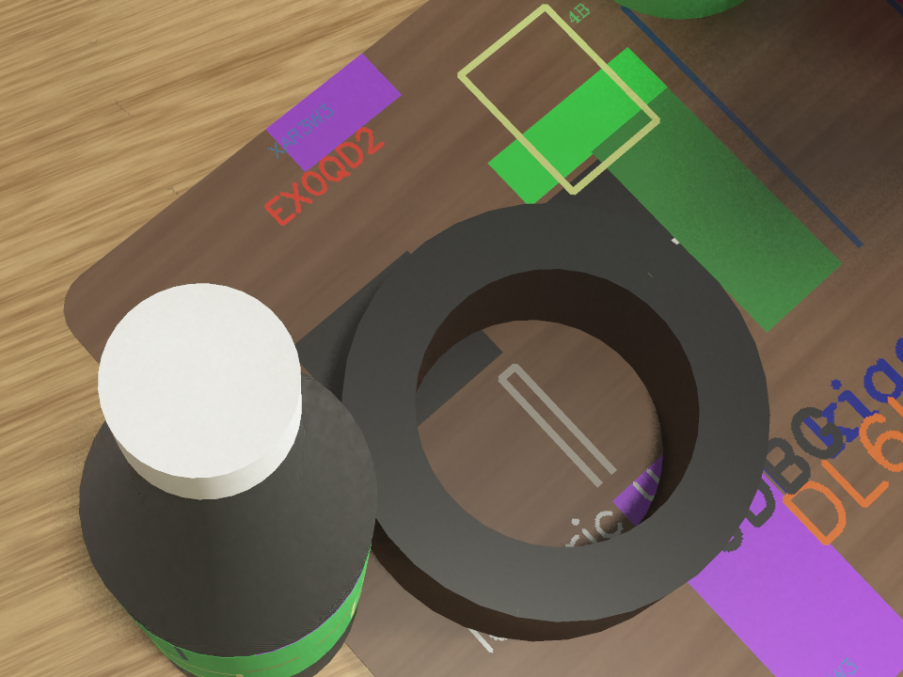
Of the surface at 390,211 and the bottle seen at 226,489, the more distant from the viewpoint is the surface at 390,211.
The distance from the camera to the surface at 231,543 comes out to twelve inches.
The surface at 381,386 sits seventeen inches from the camera.
In this image, the depth of the surface at 114,448 is roughly twelve inches.
In this image, the depth of the surface at 452,248 is roughly eighteen inches.
